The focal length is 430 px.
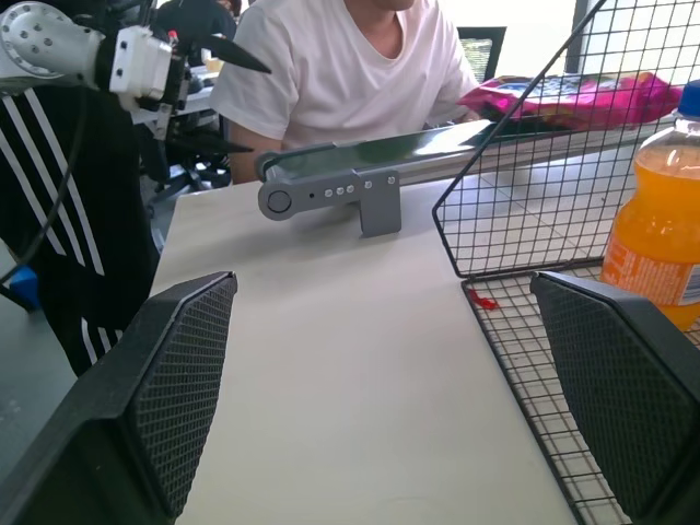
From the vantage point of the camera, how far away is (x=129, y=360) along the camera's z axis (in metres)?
0.063

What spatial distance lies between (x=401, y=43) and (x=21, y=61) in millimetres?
632

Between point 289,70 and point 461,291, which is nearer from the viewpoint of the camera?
point 461,291

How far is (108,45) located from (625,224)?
429mm

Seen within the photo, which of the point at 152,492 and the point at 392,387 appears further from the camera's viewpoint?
the point at 392,387

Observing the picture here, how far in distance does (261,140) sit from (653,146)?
0.609m

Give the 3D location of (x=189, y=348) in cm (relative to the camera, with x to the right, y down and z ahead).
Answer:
(-2.6, 1.5, 7.3)

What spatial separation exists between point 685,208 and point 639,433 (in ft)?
0.761

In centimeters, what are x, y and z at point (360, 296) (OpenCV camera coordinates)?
(1.3, 2.9, 36.8)

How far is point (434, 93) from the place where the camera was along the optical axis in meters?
0.862

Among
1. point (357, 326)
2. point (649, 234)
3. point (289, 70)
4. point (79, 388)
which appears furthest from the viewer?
point (289, 70)

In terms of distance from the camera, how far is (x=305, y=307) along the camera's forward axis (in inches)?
14.37

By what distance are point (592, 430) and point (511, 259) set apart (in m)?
0.325

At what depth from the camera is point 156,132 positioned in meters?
0.418

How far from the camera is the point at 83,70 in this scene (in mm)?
373

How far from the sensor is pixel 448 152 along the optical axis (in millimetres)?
442

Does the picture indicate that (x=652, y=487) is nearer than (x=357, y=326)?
Yes

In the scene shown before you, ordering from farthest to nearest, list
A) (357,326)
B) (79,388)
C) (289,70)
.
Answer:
(289,70) → (357,326) → (79,388)

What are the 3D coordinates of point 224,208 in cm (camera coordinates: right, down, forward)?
(-17.0, -7.7, 60.9)

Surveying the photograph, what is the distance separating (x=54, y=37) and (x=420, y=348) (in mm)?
394

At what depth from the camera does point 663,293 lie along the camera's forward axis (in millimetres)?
265

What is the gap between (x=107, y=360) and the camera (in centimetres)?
6.3

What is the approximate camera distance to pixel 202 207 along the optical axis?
62.9 cm
